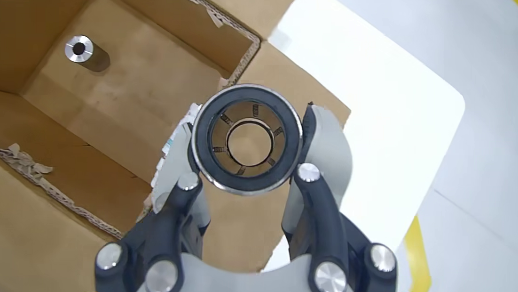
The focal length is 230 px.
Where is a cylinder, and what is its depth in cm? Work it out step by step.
Pixel: (81, 50)
Edges: (80, 64), (95, 44)
Size in the image = sqrt((95 - 80)**2 + (64 - 44)**2) = 25 px
Actual size ~ 3.4 cm
Distance = focal length * actual size / size in the image = 230 * 3.4 / 25 = 31.3 cm
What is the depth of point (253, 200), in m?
0.213
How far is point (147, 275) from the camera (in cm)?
5.6
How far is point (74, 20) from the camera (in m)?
0.348
